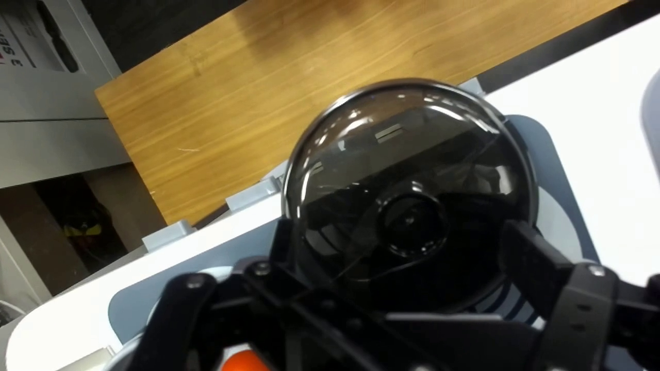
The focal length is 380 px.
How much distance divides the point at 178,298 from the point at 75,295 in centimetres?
16.6

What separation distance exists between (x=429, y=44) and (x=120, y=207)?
856 mm

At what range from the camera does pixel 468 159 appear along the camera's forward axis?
0.559ft

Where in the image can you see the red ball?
(245, 362)

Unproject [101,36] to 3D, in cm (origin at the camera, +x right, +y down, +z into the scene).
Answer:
(-64.6, -42.8, 107.1)

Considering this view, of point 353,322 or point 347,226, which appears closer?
point 353,322

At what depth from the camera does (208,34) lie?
27.10 inches

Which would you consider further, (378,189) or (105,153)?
(105,153)

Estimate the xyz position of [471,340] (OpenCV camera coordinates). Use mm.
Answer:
(33, 36, 89)

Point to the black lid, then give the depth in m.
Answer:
(410,178), 0.174 m

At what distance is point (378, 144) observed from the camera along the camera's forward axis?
17.3 cm

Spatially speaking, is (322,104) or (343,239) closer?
(343,239)

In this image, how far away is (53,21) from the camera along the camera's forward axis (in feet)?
3.20

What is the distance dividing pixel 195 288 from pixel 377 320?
5.1 centimetres

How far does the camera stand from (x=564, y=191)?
0.18 meters

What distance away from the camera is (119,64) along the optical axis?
108.3 centimetres

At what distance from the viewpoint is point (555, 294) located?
0.407ft

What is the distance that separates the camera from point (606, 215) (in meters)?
0.18

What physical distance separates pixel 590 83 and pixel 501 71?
46.5cm
